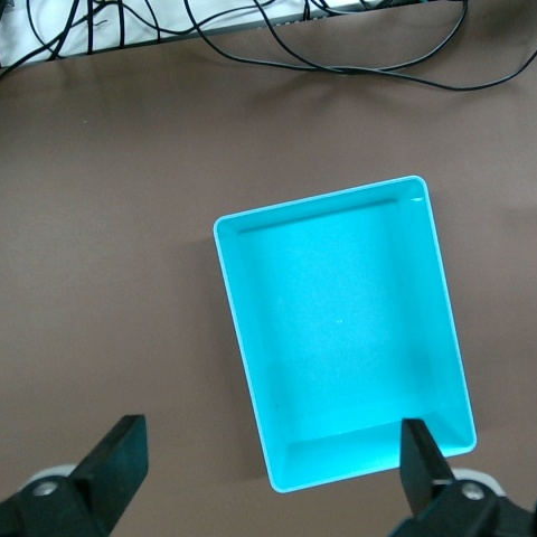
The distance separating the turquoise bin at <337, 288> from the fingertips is 0.423 m.
